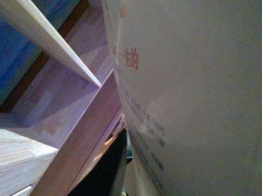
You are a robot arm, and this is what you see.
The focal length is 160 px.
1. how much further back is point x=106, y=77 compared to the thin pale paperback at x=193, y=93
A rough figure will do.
Point x=106, y=77 sits deeper in the scene than the thin pale paperback at x=193, y=93, by 0.67 m.
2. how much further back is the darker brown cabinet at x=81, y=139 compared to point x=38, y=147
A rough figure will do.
The darker brown cabinet at x=81, y=139 sits deeper in the scene than point x=38, y=147, by 0.16 m.
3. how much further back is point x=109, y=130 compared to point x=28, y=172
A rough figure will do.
Point x=109, y=130 sits deeper in the scene than point x=28, y=172, by 0.24 m.
